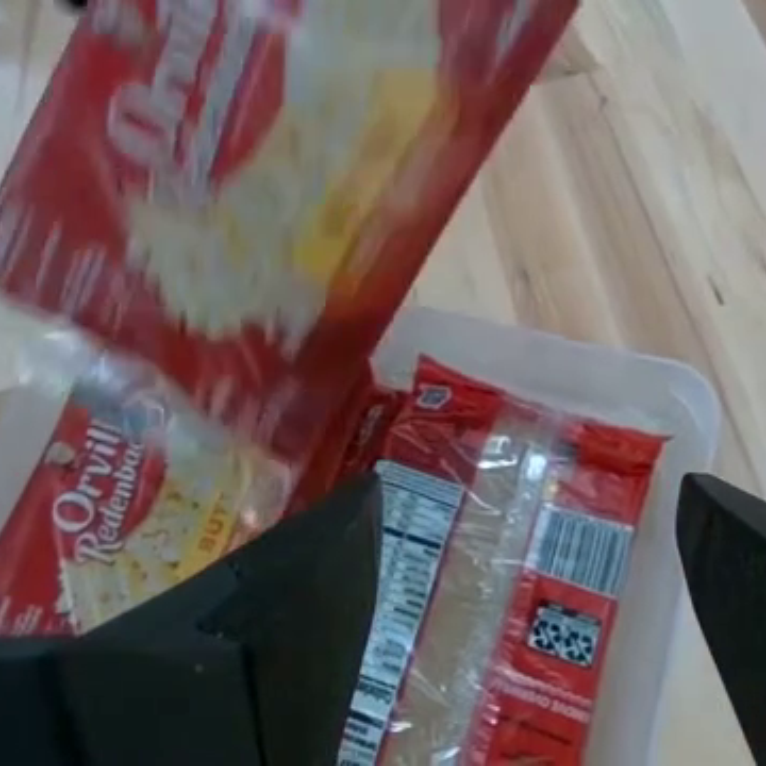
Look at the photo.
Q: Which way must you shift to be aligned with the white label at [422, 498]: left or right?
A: Left
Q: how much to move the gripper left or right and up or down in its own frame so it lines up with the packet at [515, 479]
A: 0.3in to the right / 2.9in down
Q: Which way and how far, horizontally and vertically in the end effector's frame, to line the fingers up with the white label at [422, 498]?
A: 1.2in to the left / 3.1in down
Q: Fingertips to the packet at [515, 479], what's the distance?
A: 6.5in
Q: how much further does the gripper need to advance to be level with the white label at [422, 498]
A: 5.5in
